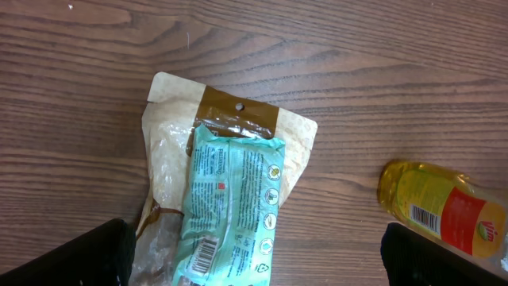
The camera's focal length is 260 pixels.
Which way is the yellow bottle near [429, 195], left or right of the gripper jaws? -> right
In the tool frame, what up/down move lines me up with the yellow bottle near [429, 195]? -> 66 millimetres down
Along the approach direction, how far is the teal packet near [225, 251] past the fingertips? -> roughly 71 millimetres
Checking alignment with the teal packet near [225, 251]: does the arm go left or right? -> left
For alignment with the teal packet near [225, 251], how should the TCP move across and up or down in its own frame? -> 22 millimetres left, 90 millimetres down
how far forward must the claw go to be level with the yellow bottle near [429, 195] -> roughly 109 millimetres
